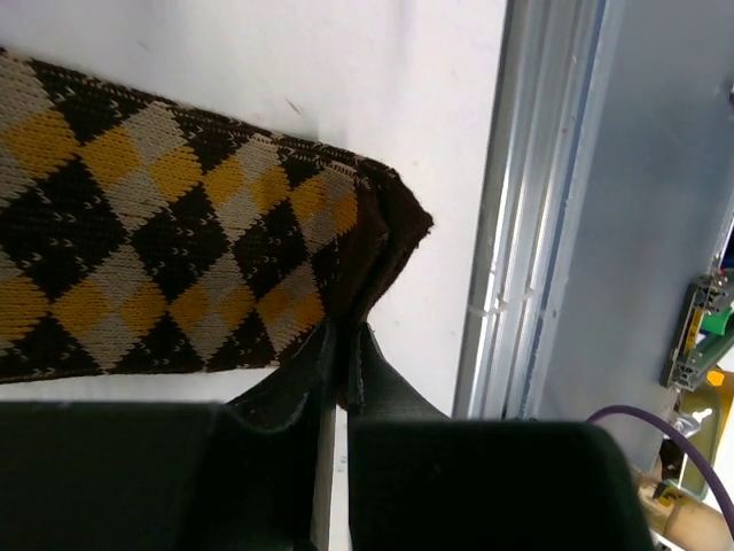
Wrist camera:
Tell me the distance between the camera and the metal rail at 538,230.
~27.0 centimetres
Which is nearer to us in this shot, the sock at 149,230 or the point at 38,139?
the point at 38,139
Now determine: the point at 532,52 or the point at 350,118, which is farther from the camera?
the point at 532,52
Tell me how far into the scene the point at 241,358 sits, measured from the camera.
~15.2 centimetres
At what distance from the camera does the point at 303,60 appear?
~14.5 centimetres
